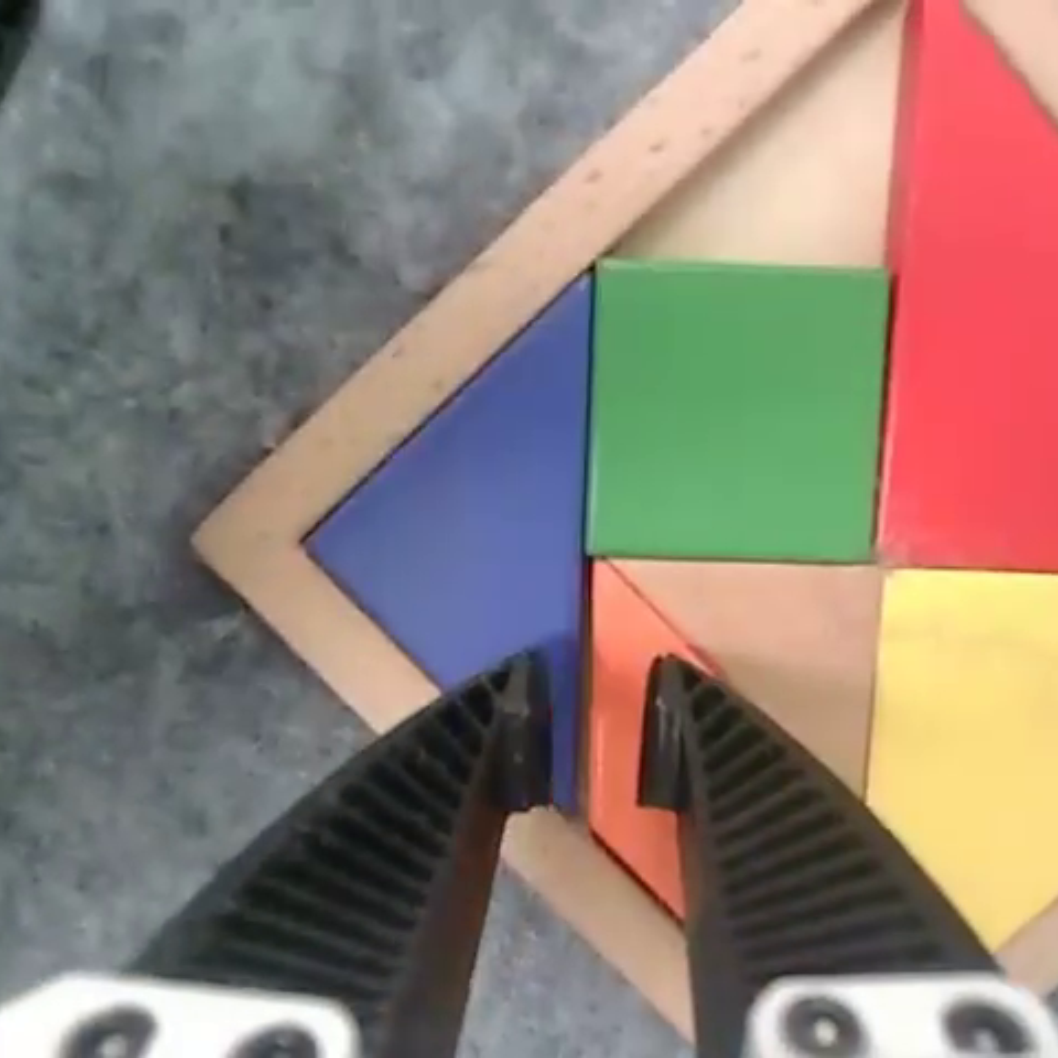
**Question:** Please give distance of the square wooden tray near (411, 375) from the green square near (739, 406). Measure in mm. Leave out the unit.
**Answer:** 41

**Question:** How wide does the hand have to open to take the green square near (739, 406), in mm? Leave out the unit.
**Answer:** 36

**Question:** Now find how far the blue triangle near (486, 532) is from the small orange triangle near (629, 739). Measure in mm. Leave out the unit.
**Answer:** 32

